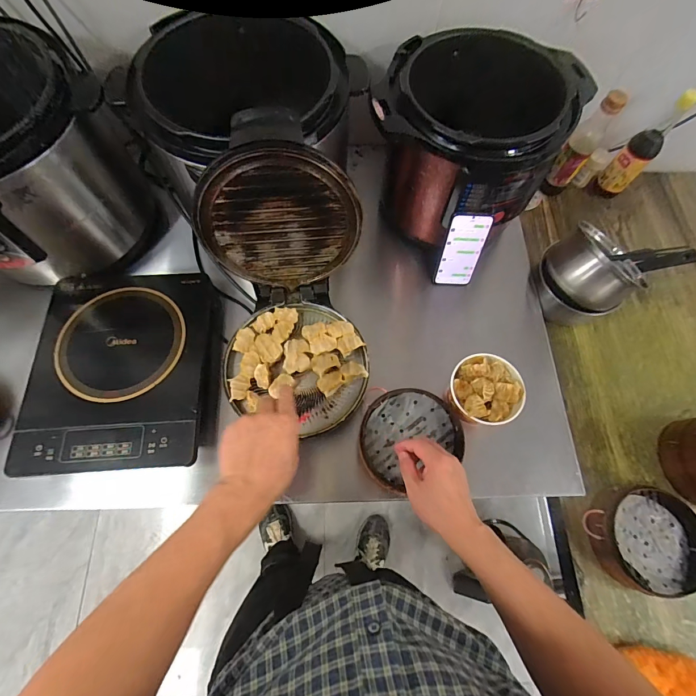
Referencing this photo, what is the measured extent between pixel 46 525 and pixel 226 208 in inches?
55.13

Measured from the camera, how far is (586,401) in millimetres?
741

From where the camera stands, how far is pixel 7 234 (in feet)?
1.824

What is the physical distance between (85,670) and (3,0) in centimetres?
97.1

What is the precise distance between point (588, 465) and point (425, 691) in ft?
2.020

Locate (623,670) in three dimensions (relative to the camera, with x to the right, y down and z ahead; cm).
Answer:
(25.1, 29.5, 32.8)

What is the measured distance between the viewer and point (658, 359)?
0.787 meters

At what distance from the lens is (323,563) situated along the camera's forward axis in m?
1.241

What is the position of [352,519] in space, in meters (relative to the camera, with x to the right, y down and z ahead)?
(0.015, 0.621, 1.303)

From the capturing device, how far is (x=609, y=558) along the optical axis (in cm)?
61.5

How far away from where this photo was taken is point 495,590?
0.396 meters

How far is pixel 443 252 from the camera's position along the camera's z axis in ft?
2.251

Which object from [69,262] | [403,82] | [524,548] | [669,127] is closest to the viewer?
[403,82]

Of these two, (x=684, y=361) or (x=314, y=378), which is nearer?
(x=314, y=378)

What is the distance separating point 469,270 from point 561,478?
40.9 cm

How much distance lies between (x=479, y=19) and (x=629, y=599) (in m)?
1.062

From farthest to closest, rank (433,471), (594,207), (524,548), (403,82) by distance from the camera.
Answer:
(524,548)
(594,207)
(403,82)
(433,471)

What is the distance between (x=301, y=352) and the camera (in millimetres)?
618

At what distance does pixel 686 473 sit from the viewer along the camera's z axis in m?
0.667

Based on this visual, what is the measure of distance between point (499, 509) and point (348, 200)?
1242 millimetres

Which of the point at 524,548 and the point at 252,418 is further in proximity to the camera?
the point at 524,548

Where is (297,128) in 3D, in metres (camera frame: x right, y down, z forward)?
(-0.066, -0.287, 0.468)

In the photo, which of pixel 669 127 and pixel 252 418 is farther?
pixel 669 127
